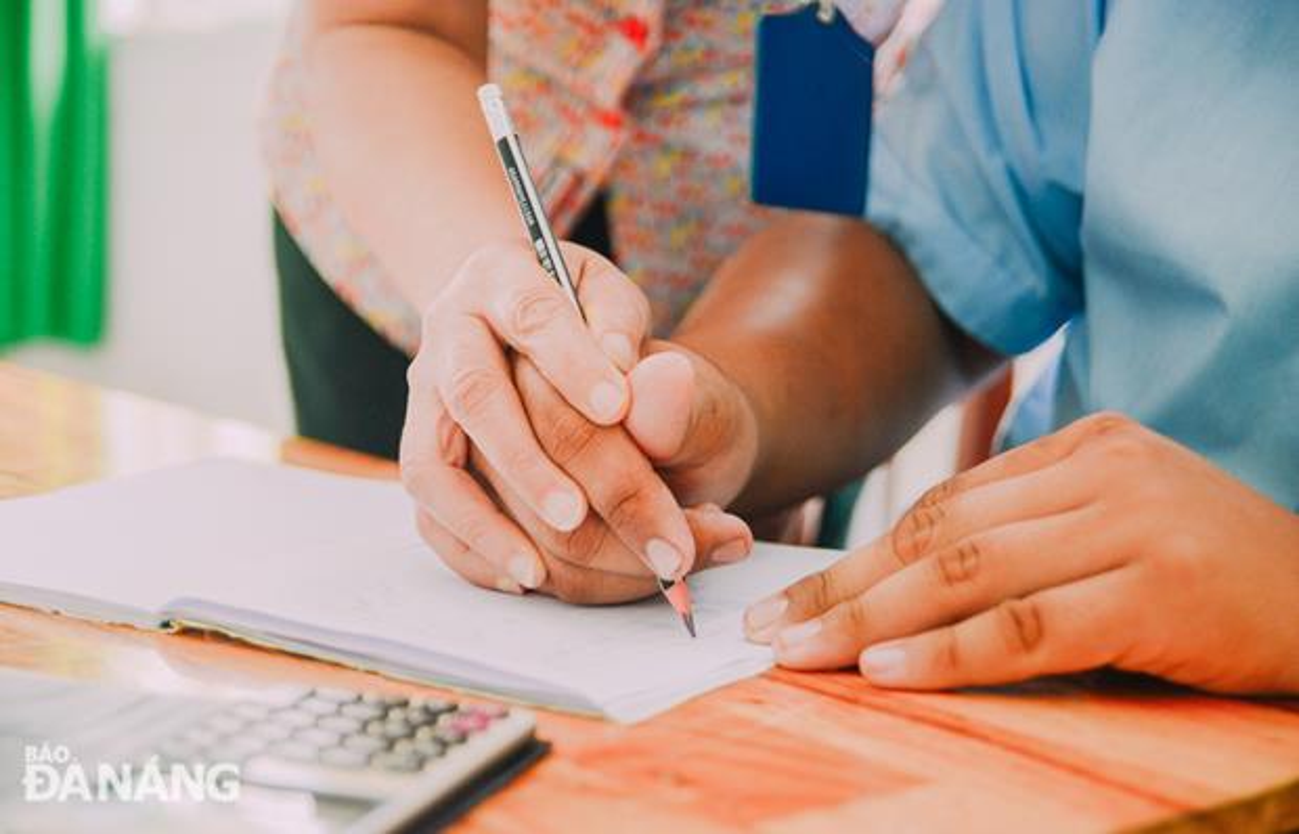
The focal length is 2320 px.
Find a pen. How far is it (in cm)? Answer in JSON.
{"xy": [549, 260], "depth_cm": 63.8}
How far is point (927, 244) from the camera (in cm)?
79.6
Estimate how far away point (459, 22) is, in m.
0.827
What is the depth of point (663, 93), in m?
0.878
